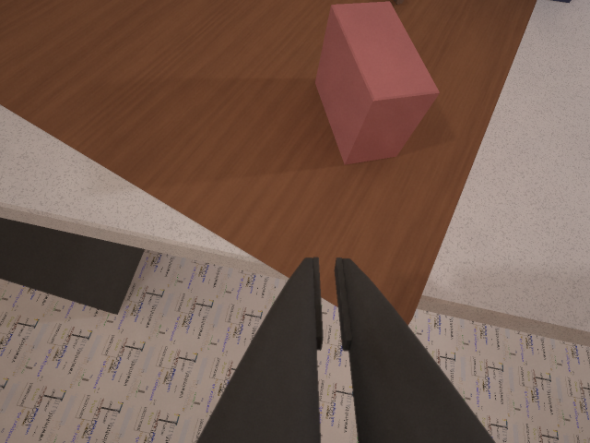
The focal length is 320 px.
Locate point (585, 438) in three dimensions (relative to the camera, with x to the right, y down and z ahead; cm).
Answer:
(92.2, 68.8, 100.1)

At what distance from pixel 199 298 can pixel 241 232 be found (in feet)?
3.076

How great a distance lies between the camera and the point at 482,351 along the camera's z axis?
1.076 metres

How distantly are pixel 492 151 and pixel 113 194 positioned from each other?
0.262 metres

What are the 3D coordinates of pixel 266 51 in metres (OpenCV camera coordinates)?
(-0.022, -0.135, 0.251)

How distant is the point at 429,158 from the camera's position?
0.739ft

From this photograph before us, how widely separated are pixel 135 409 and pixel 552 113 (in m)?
1.122

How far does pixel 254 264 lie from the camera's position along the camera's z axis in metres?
0.188

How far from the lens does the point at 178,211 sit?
7.46 inches

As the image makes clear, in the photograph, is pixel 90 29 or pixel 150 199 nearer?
pixel 150 199

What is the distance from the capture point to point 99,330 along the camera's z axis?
3.204 feet

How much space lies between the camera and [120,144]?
0.666 ft

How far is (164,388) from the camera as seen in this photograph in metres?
0.935

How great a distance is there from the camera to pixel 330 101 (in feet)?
0.715

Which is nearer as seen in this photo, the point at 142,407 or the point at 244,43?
the point at 244,43

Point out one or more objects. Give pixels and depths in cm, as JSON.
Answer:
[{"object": "box", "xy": [371, 81], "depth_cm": 16.5}]

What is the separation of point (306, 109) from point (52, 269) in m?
0.702

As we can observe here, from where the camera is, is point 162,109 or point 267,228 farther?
point 162,109
